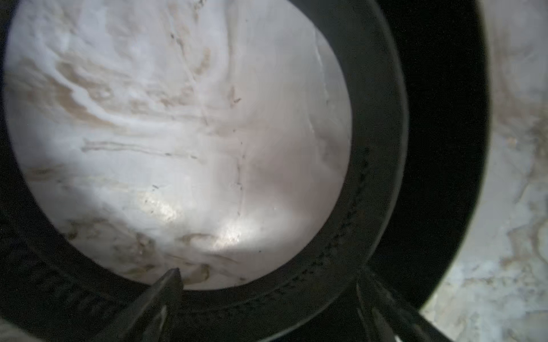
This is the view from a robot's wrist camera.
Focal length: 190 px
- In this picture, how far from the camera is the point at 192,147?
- 9.3 cm
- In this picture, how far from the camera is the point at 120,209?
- 10.0 cm
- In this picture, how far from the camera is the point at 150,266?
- 10.9 cm
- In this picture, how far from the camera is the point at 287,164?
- 9.7 cm
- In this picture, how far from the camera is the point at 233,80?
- 8.6 cm
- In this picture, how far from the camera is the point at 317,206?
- 10.3 cm
